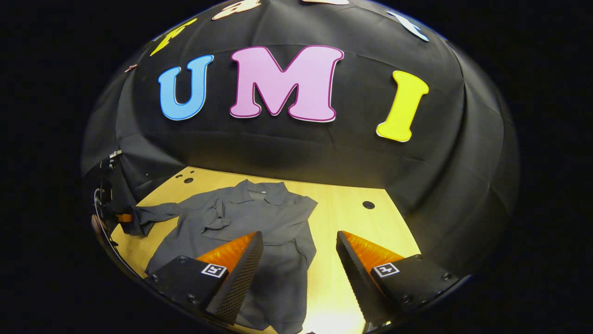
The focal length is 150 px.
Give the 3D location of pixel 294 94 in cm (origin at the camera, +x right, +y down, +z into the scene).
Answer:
(-0.8, -25.8, 39.3)

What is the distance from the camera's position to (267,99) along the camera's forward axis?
40.7 centimetres

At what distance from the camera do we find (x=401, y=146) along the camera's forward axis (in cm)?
45.8

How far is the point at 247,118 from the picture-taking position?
1.507 ft

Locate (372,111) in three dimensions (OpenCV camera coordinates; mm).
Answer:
(237, -213, 394)

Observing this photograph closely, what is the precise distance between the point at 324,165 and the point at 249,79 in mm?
446

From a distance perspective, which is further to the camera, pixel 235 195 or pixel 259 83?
pixel 235 195

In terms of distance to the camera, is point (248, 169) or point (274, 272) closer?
point (274, 272)

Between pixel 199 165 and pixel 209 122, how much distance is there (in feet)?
1.12

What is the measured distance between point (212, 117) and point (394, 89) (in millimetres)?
637

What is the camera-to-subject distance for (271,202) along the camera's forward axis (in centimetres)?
50.0

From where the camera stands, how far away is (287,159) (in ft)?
1.88

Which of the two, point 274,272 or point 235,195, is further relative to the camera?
point 235,195

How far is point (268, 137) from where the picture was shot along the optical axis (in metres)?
0.51

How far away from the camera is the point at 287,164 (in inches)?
23.34

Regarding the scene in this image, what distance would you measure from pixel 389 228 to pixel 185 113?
897mm

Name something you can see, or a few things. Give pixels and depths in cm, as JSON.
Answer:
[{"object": "tabletop", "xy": [368, 204], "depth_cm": 51.3}, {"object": "dark grey collared shirt", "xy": [250, 218], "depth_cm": 40.5}, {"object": "wooden table", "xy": [333, 199], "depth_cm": 54.3}]

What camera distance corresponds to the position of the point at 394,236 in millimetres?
348
